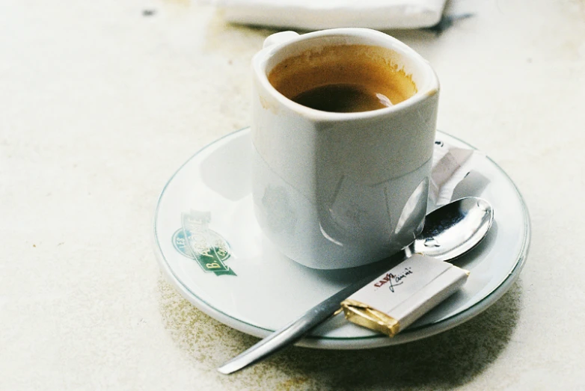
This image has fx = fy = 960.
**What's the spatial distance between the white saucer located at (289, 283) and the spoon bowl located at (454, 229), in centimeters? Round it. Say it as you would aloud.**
six centimetres

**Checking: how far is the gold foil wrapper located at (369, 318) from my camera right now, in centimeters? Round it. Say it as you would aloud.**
twenty-nine centimetres

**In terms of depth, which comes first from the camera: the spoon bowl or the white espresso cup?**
the white espresso cup

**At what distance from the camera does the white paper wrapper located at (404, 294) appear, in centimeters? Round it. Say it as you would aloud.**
twenty-nine centimetres

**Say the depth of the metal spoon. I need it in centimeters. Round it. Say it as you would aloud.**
thirty-three centimetres

